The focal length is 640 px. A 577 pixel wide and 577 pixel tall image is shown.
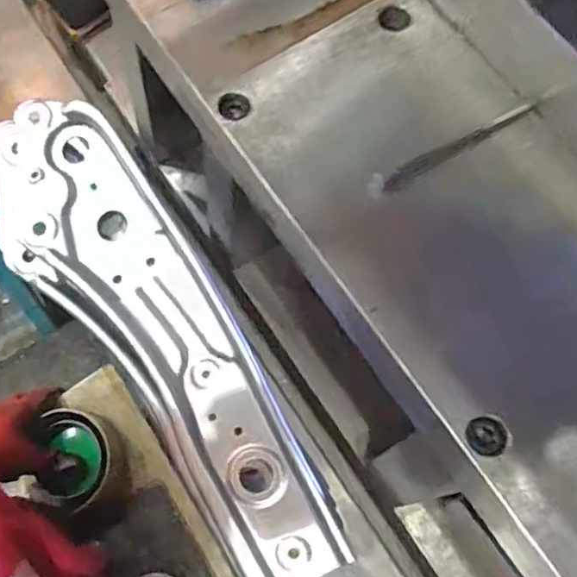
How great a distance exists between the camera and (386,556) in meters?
0.527

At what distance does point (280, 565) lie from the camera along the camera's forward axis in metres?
0.443

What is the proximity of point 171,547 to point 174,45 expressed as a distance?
0.400 m

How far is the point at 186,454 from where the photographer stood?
0.471 m

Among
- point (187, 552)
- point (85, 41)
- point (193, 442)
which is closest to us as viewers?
point (193, 442)

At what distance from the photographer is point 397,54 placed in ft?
1.450

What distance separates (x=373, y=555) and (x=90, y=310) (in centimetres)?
30.3

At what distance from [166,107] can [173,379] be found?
240mm

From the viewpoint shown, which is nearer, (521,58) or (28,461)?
(521,58)

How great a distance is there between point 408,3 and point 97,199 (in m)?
0.259

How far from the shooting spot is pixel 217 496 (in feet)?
1.515

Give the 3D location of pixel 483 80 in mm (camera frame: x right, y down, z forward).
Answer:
(112, -124, 428)

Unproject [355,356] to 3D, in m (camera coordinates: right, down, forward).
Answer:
(0.053, 0.059, 0.556)

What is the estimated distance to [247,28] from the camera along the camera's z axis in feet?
1.440

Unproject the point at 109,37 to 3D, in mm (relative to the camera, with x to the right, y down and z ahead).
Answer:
(-192, -265, 675)

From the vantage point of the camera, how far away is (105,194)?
0.508m

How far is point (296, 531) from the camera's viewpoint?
1.465 ft

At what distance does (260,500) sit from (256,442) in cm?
4.1

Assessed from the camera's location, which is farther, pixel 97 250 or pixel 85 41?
pixel 85 41

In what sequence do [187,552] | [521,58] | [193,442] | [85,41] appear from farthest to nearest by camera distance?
[85,41], [187,552], [193,442], [521,58]

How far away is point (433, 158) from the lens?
402 mm

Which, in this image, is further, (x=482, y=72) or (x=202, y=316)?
(x=202, y=316)

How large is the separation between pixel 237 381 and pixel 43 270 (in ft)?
0.631
